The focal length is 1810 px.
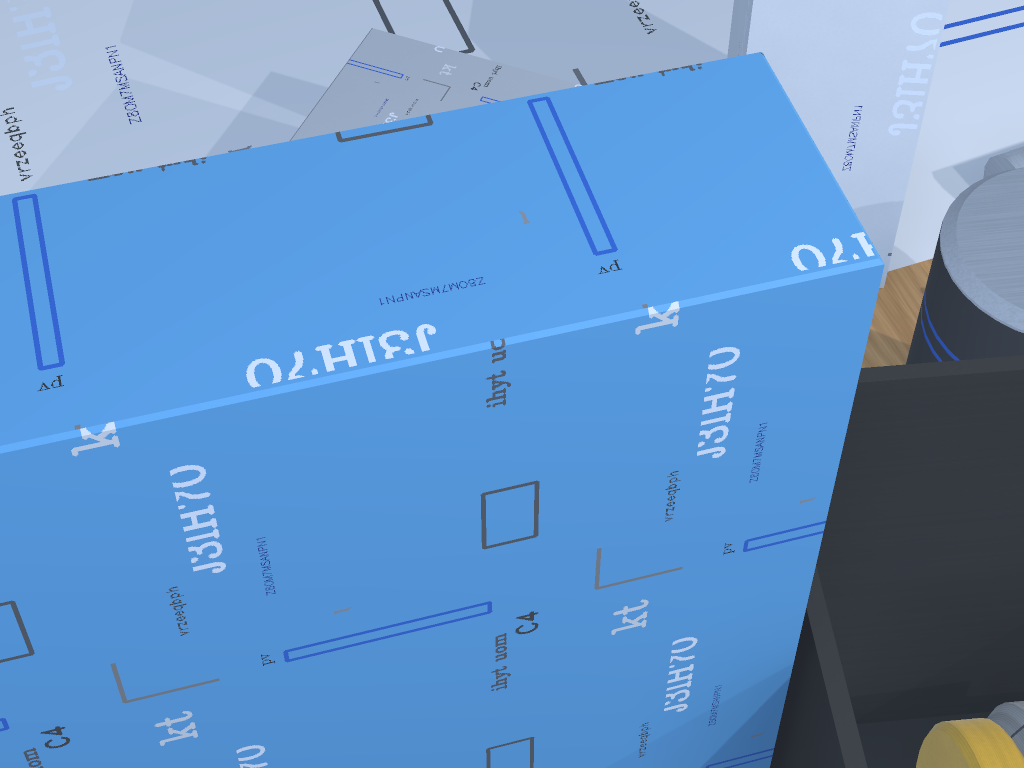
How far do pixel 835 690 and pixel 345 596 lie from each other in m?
0.115

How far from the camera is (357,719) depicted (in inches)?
13.81

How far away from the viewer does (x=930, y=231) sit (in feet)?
2.301

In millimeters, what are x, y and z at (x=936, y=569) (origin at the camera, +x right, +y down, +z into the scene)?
(116, 51, 496)

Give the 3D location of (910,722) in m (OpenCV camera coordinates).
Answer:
(0.123, 0.105, 0.559)

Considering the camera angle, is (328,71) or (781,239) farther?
(328,71)

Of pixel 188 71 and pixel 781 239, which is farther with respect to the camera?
pixel 188 71

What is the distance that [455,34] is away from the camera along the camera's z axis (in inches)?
30.61

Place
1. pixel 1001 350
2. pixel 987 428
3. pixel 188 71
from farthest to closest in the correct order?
pixel 188 71 → pixel 1001 350 → pixel 987 428

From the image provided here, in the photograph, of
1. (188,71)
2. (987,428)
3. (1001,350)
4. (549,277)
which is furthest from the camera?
(188,71)

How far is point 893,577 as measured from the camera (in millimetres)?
497

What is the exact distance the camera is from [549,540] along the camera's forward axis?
0.323m

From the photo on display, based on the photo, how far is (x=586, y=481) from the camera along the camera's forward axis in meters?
0.312

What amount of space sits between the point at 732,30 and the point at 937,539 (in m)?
0.271

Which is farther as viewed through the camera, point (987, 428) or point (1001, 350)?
point (1001, 350)

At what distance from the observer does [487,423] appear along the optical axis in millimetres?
292

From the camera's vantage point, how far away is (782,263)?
0.949 feet

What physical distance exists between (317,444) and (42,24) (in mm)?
551

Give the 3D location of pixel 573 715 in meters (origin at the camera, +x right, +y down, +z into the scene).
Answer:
(0.013, 0.068, 0.374)

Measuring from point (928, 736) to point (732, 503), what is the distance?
19.7 cm

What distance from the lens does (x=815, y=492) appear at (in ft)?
1.101

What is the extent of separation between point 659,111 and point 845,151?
0.331 metres

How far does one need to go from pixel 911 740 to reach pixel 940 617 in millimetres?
59
